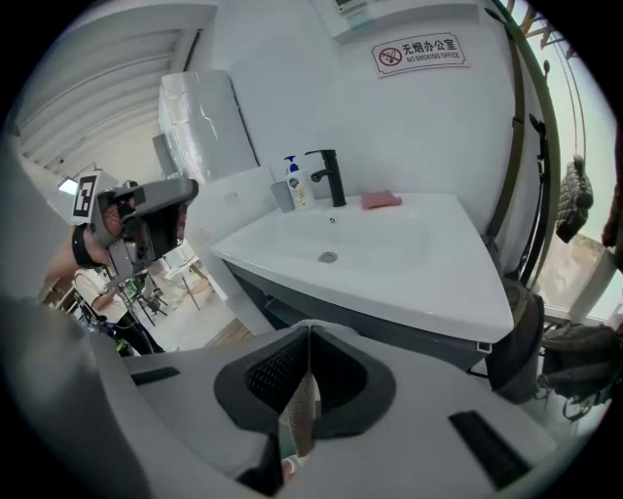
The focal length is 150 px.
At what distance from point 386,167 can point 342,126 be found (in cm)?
20.6

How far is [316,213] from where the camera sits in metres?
0.494

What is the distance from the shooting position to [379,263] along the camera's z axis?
1.193 ft

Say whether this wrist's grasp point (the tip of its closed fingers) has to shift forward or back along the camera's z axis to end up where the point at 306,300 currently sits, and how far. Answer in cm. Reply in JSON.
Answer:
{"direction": "forward", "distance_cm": 12.6}

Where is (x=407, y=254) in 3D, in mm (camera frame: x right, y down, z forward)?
(231, 6, 322)

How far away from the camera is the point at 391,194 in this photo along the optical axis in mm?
403

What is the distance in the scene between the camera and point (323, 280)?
0.187m

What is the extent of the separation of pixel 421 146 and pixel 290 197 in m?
0.488

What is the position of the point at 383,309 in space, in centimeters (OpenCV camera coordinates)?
(7.3, 5.9, 13.8)

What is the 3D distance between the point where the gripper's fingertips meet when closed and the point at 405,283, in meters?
0.117

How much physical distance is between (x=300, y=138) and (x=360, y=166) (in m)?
0.282

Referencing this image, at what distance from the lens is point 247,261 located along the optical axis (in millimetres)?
295

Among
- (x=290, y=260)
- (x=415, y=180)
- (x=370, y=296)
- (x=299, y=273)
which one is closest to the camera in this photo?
(x=370, y=296)

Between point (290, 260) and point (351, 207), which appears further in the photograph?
point (351, 207)

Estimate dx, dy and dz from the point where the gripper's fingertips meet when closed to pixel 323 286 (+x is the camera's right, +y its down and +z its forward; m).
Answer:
(0.021, -0.011, 0.073)

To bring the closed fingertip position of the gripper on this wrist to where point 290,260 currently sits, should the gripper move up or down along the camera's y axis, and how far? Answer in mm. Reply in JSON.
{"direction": "up", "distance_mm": 38}

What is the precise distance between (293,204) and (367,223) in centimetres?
33.0

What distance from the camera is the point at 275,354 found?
0.232 ft

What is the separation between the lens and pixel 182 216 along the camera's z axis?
0.163 m

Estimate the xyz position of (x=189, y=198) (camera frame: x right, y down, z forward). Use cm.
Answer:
(-15.6, -6.8, 14.7)

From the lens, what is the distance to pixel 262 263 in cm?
27.1

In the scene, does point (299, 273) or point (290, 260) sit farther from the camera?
point (290, 260)

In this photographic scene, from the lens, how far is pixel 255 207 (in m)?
0.673

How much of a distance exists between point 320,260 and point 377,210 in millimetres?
224

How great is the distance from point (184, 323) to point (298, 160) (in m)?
2.477

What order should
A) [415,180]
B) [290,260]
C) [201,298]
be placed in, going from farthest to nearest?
[201,298] > [415,180] > [290,260]
